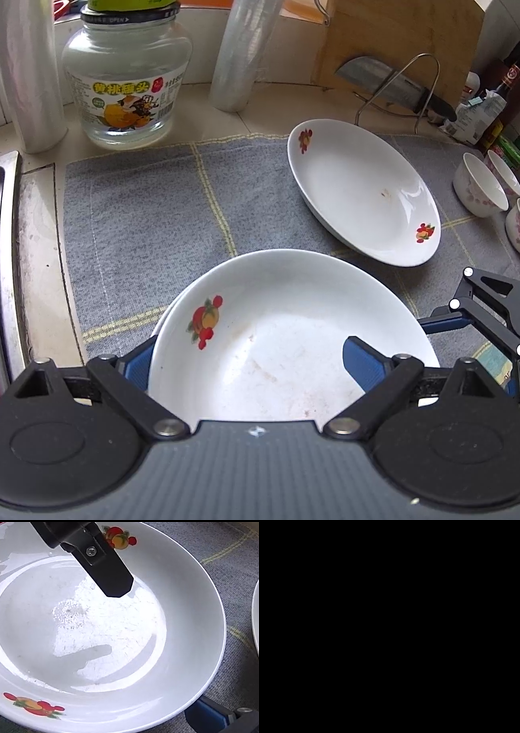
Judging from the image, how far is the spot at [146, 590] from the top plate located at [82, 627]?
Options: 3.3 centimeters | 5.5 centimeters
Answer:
5.5 centimeters
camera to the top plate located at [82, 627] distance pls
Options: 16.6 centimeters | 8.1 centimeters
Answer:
16.6 centimeters
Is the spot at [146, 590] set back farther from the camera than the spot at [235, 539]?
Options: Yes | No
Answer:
No
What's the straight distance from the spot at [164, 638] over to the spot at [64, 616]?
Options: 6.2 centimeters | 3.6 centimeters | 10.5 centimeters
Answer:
6.2 centimeters
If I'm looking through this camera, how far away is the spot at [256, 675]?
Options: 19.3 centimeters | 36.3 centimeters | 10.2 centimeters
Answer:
19.3 centimeters
